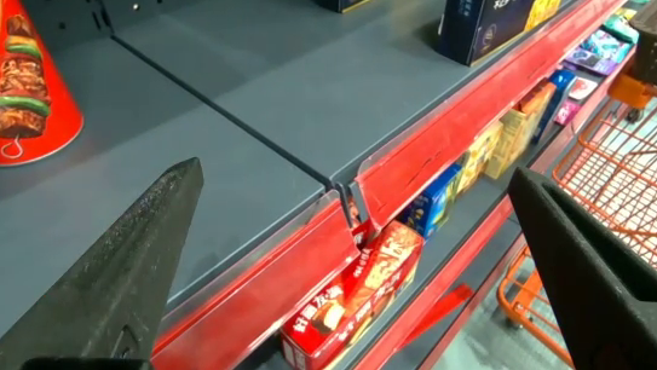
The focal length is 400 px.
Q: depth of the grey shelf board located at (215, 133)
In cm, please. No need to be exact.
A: 27 cm from the camera.
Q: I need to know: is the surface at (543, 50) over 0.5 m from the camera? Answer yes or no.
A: no
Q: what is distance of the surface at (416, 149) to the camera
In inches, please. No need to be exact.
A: About 11 in.
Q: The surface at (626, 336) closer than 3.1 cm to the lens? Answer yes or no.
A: no
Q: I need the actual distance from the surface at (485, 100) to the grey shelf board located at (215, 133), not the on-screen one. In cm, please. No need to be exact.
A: About 22 cm, straight-line.
